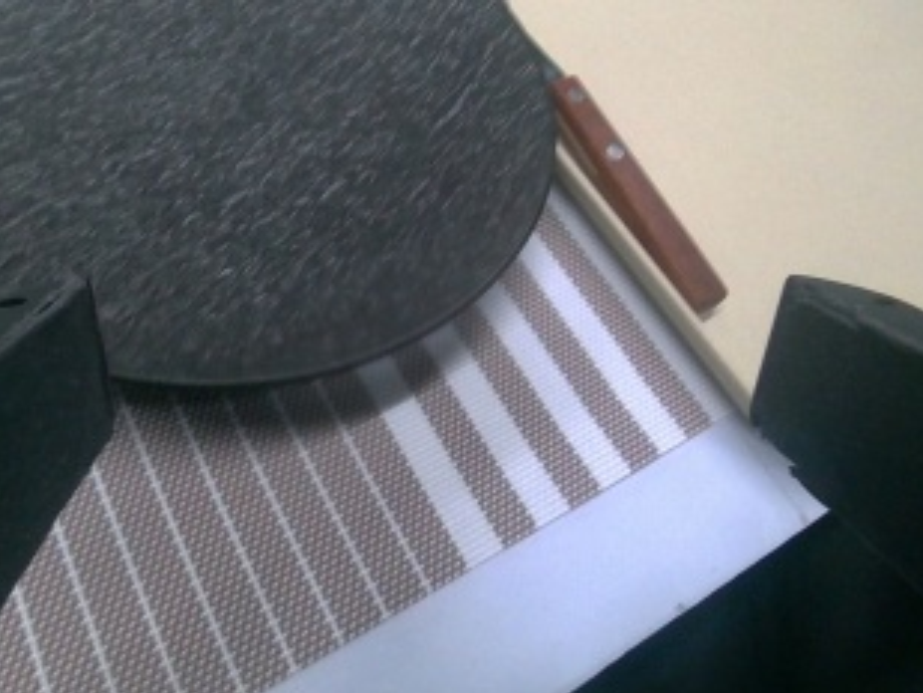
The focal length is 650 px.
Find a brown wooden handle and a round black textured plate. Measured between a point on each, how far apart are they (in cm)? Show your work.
Brown wooden handle: at (607, 162), depth ≈ 21.9 cm
Round black textured plate: at (270, 159), depth ≈ 20.5 cm
Difference in the image plane ≈ 11.2 cm
Depth difference = 21.9 - 20.5 = 1.4 cm
Distance = √(difference in the image plane² + depth difference²) = √(11.2² + 1.4²) = 11.3 cm
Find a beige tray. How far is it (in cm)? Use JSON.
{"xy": [819, 117], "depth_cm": 25.9}
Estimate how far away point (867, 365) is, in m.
0.072
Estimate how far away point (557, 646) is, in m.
0.164
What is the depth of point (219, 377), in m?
0.159
